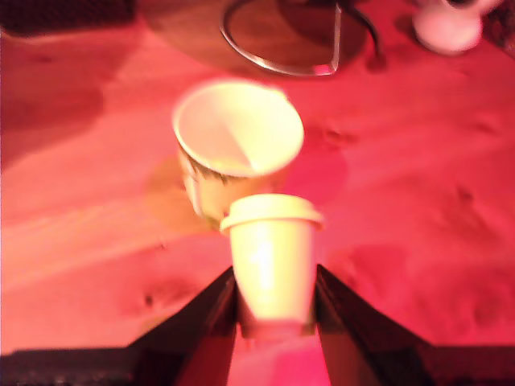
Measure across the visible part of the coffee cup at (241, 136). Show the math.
Physical size ≈ 8.5 cm
Endpoints: (182, 169), (295, 108)
Apparent size = sqrt((295 - 182)^2 + (169 - 108)^2) = 128 px
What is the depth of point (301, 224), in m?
0.116
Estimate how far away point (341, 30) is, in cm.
46.4
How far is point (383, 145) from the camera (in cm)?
35.2
